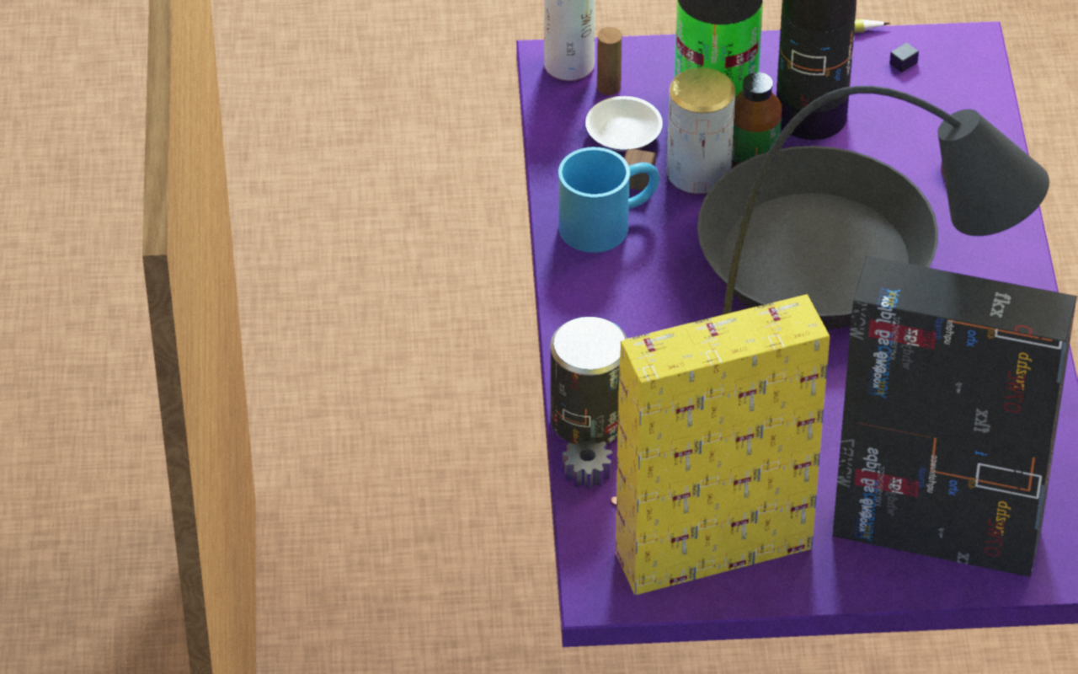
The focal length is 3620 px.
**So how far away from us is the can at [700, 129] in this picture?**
It's about 3.63 m away.

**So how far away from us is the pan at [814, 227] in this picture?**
It's about 3.66 m away.

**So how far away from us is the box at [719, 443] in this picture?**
It's about 3.22 m away.

